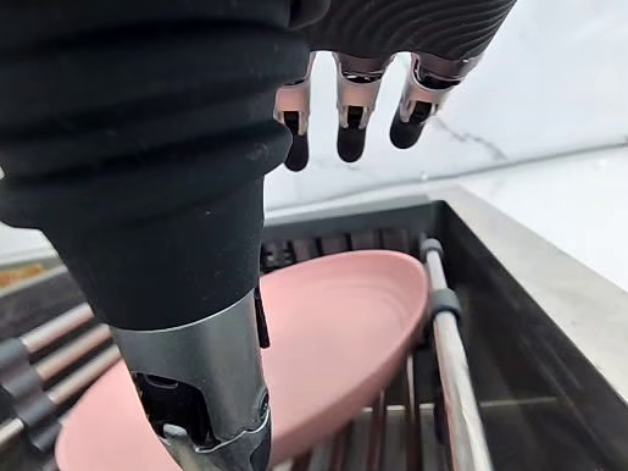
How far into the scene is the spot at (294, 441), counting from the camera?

0.117 metres.

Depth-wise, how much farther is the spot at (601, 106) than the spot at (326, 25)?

0.322 metres.

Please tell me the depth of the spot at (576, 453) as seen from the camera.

0.099 metres.

